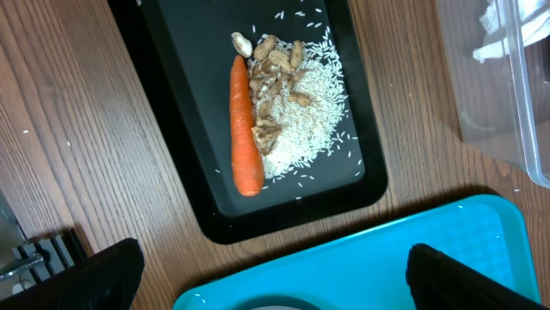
The picture puts the spot at pixel (486, 117) at a depth of 22.9 cm.
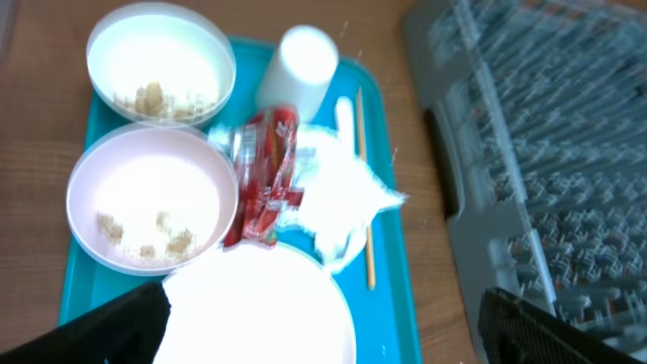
The picture puts the spot at pixel (124, 91) at a depth of 28.9 cm.
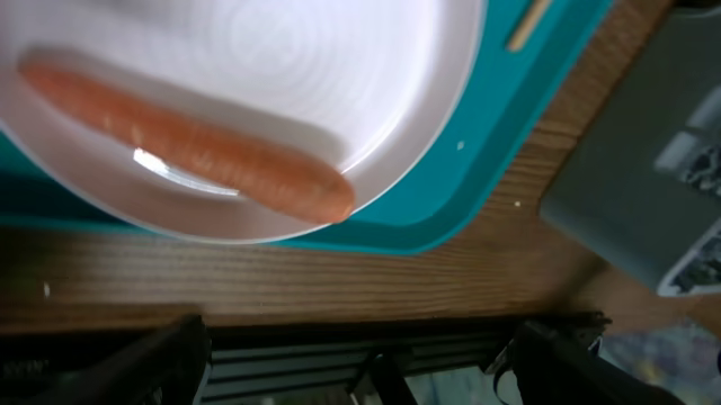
The picture puts the spot at pixel (291, 347) at a depth of 25.9 cm.
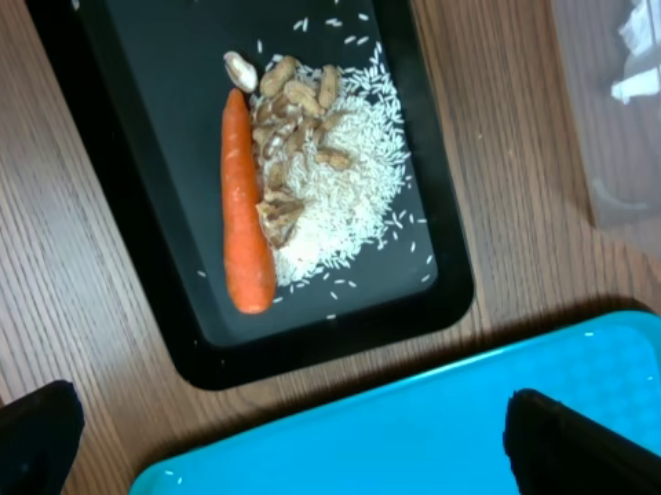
The picture puts the spot at pixel (314, 407) at a depth of 32.6 cm.
